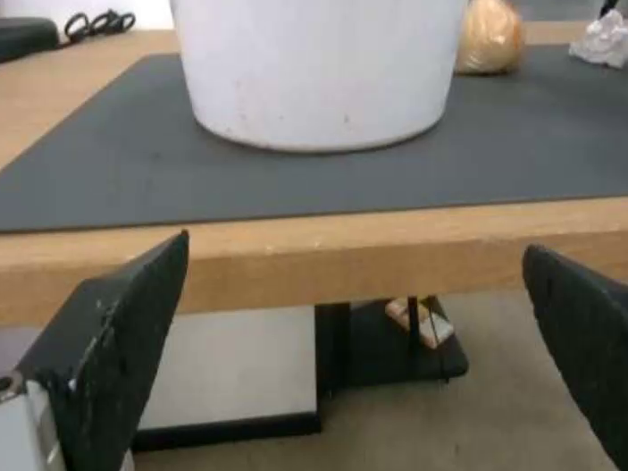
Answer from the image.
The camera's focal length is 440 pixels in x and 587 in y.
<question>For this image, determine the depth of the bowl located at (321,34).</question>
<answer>23.6 centimetres</answer>
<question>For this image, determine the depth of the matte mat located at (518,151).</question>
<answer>28.3 centimetres</answer>
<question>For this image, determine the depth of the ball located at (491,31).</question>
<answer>41.7 centimetres</answer>
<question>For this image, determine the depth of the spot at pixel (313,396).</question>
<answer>107.7 centimetres</answer>
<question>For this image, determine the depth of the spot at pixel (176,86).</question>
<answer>42.3 centimetres</answer>
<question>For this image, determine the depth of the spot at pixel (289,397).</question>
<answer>107.3 centimetres</answer>
